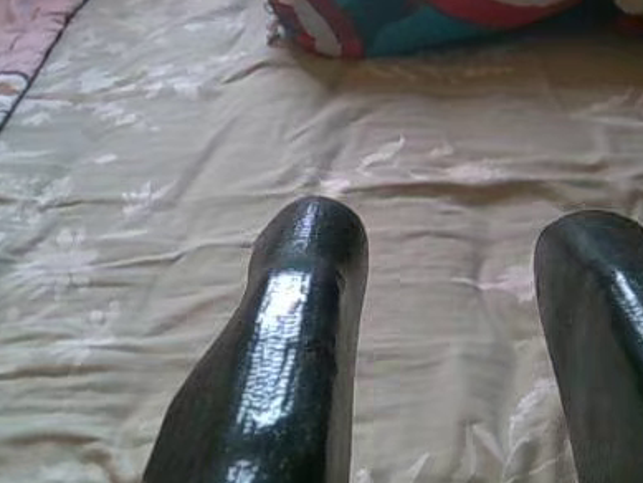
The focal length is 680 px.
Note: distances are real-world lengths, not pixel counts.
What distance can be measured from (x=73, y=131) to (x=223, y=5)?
0.370m

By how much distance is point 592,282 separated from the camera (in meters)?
0.078

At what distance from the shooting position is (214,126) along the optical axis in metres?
0.802

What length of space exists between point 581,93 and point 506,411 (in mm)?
480

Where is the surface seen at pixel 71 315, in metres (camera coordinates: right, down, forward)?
(-0.209, 0.061, 0.594)

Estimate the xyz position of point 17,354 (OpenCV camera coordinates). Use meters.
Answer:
(-0.240, 0.089, 0.566)

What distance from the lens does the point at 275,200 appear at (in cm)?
69.1

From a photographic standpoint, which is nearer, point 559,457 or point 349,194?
point 559,457

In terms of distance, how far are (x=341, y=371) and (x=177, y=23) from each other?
3.366 ft

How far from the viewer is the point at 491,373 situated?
19.93 inches

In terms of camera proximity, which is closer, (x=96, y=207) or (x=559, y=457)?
(x=559, y=457)

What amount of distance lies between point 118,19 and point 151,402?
28.04 inches

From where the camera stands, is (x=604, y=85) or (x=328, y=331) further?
(x=604, y=85)

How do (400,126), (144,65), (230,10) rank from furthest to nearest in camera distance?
(230,10) > (144,65) > (400,126)

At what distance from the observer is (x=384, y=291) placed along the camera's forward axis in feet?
1.922

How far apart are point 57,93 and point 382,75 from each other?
0.415 meters

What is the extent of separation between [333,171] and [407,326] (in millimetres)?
232

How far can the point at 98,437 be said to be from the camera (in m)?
0.501

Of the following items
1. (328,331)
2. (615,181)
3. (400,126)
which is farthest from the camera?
(400,126)

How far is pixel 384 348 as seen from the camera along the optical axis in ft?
1.760

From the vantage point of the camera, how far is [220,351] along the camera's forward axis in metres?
0.070

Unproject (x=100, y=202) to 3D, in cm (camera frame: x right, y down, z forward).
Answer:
(-22.5, -4.1, 71.1)

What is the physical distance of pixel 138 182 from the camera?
731 mm
